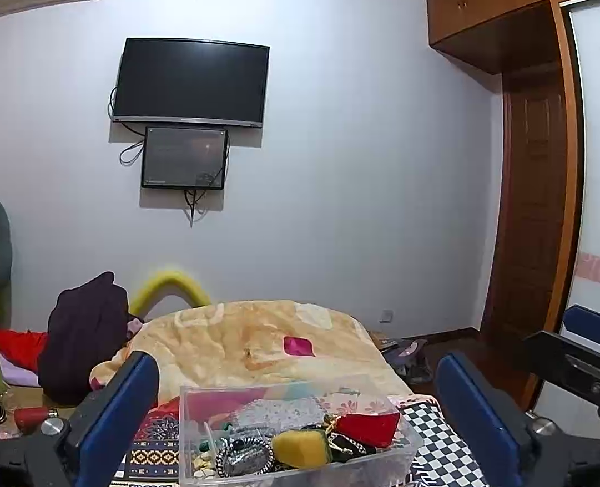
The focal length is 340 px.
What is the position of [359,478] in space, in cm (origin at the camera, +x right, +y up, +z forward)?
(6.3, -24.8, 29.5)

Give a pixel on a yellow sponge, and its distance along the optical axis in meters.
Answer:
(299, 446), 0.272 meters

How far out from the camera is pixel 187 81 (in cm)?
142.5

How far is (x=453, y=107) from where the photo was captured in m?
2.02

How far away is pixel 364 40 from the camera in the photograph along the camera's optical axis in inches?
68.73

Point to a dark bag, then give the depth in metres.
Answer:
(82, 333), 0.778 metres

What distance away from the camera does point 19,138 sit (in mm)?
1231

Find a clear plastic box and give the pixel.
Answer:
(299, 482)

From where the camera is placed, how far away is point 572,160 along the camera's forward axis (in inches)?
41.13

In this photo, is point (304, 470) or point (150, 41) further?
point (150, 41)

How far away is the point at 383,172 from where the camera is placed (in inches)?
75.32

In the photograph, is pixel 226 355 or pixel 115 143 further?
pixel 115 143

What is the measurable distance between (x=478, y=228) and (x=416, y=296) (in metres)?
0.71

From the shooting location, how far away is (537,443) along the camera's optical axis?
72 millimetres

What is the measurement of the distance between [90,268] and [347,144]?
150.3 cm

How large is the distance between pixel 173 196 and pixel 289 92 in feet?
2.60

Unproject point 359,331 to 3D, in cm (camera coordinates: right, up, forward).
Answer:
(19.1, -28.1, 105.7)

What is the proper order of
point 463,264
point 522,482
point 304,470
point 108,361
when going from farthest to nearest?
point 463,264
point 108,361
point 304,470
point 522,482

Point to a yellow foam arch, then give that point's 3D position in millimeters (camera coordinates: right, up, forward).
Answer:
[171,285], at (-640, -208, 1612)

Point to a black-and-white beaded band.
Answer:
(243, 457)

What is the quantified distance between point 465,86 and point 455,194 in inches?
31.79

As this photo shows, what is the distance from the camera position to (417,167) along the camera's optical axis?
6.508ft

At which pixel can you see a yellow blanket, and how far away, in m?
[255,344], 0.891 m
